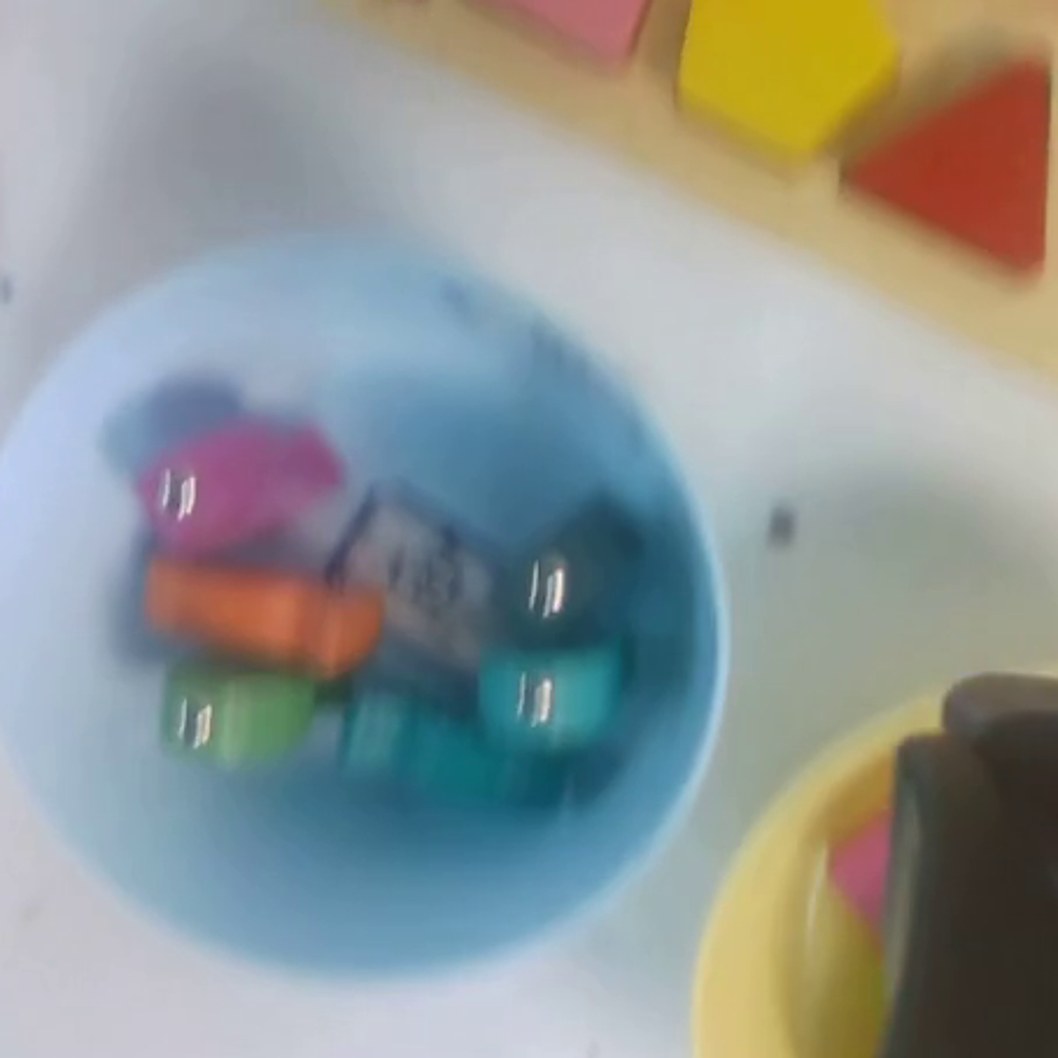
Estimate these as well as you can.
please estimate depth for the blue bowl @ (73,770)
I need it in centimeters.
23.2

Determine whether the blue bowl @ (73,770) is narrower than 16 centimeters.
Yes.

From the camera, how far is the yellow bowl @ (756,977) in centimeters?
24.1

